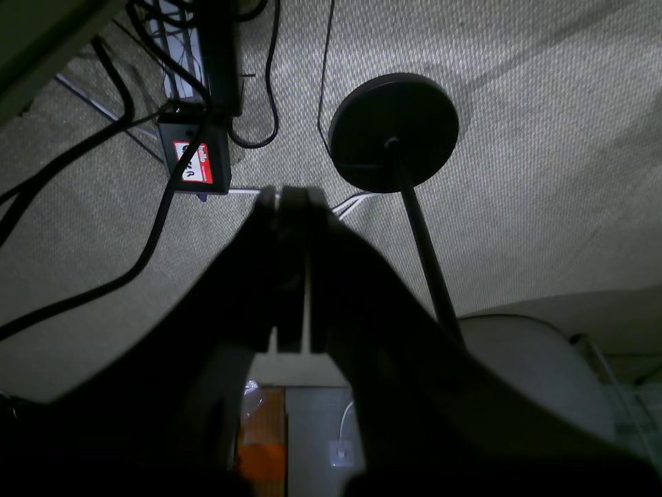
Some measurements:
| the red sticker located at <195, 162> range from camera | 56.8 cm. |
